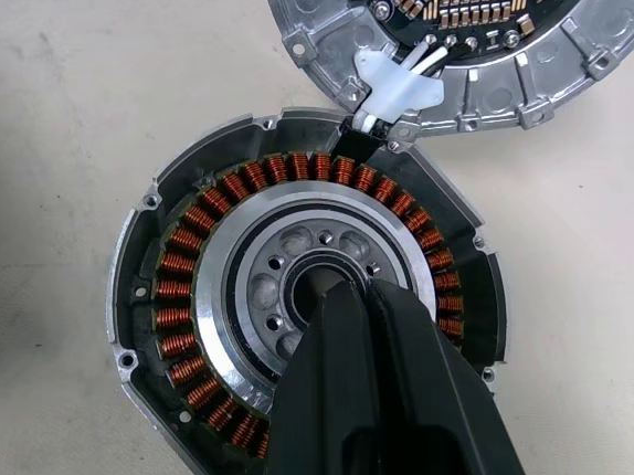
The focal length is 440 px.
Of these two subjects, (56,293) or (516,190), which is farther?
(516,190)

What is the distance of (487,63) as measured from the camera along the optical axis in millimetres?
103

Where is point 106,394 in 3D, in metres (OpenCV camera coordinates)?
(-0.051, 0.038, 0.103)

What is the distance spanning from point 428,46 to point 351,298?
62mm

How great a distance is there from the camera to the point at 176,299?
94mm

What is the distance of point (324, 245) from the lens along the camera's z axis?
10.4 cm

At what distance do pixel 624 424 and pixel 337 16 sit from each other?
150 mm

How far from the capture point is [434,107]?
0.11m

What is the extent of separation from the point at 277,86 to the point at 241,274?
0.229ft

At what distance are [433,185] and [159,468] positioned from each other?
9.8cm

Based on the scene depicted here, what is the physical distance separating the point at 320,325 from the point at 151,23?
11.0cm

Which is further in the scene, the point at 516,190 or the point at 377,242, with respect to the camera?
the point at 516,190

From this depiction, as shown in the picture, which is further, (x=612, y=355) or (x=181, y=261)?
(x=612, y=355)

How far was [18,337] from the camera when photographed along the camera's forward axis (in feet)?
0.33

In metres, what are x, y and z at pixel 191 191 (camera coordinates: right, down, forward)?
(-0.029, -0.011, 0.102)

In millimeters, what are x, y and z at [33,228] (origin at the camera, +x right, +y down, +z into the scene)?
(-71, -2, 108)

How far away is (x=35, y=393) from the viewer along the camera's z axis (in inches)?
3.88

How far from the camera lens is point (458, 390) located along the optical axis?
0.06 metres

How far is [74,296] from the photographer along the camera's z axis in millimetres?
106

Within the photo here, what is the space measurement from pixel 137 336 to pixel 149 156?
54 millimetres

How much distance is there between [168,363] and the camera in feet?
0.30
